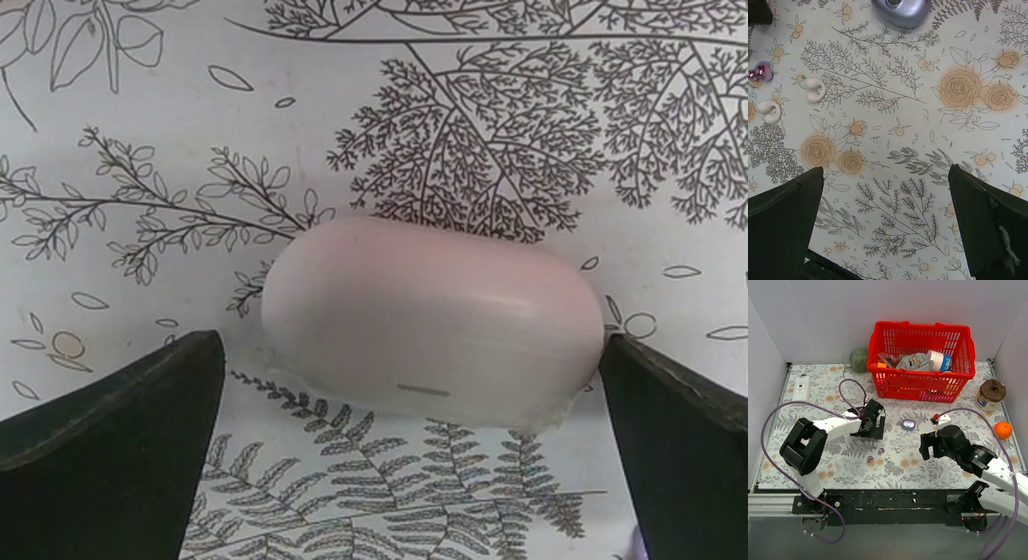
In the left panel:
the plain white oval pebble at <431, 320> end-to-end length (cm):
6.8
depth at the plain white oval pebble at <431, 320> (cm):
12.5
the plain white oval pebble at <431, 320> breadth (cm):
3.7
